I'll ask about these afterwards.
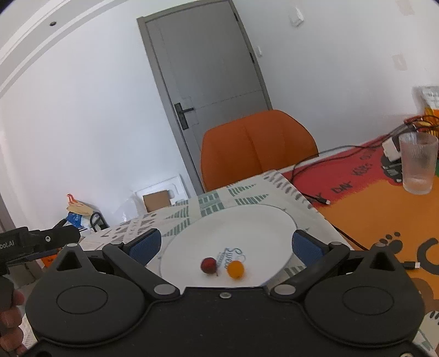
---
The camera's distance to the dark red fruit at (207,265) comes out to 25.5cm.
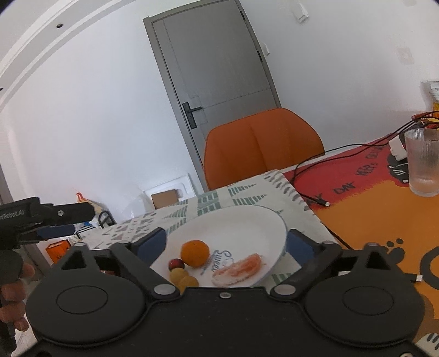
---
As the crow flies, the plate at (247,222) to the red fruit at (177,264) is 12.3cm.
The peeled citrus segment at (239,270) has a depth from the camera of 21.3cm.
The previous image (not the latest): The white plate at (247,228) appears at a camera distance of 32.0cm.
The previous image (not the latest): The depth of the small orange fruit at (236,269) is 23.2cm.
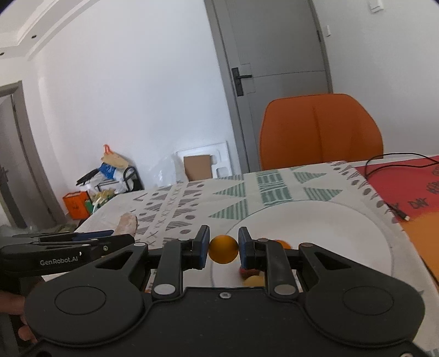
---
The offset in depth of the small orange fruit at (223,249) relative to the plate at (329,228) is -12.1cm.
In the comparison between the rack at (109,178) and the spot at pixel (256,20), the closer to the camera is the spot at pixel (256,20).
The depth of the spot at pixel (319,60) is 121.0cm.
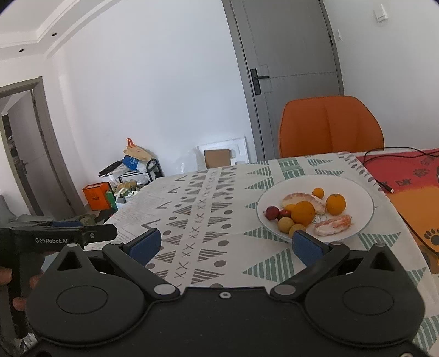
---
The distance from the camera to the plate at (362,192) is 29.3cm.
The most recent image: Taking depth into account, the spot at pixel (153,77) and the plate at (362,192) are 184.9cm apart.
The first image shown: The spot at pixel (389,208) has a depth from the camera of 24.7cm.
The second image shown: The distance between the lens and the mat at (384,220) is 21.8cm.
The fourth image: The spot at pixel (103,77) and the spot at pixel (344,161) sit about 223.2cm from each other.
